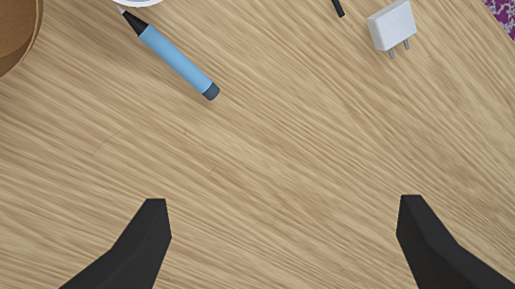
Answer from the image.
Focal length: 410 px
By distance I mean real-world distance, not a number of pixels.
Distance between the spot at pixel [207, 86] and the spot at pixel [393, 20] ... 19.5 cm
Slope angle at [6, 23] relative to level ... 0 deg
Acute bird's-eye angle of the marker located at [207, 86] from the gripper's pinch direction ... 48 deg
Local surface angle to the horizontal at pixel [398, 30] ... 0 deg
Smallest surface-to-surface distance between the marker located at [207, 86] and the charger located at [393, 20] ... 16.4 cm
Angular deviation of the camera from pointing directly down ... 26 deg
